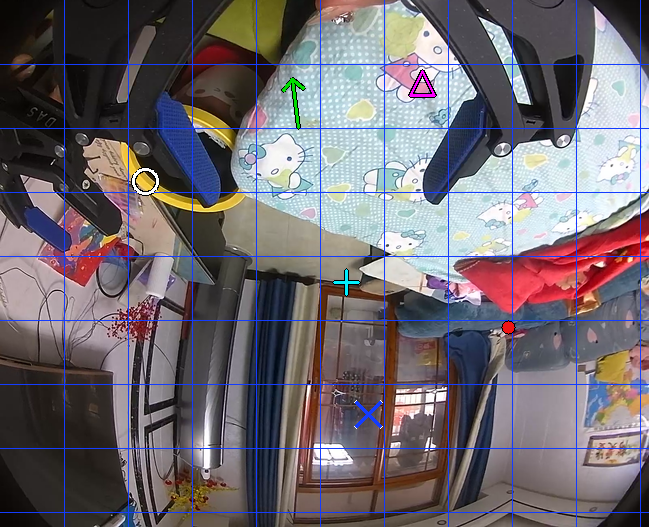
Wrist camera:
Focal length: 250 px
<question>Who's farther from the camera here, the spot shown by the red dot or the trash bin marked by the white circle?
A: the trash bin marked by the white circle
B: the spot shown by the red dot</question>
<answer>B</answer>
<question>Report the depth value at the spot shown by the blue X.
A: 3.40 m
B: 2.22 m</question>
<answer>B</answer>
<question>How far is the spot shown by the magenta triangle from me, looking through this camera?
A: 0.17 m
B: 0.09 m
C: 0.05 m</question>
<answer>A</answer>
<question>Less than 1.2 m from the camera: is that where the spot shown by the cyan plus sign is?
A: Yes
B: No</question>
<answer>B</answer>
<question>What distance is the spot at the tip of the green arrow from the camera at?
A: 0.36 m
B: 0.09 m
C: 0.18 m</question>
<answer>C</answer>
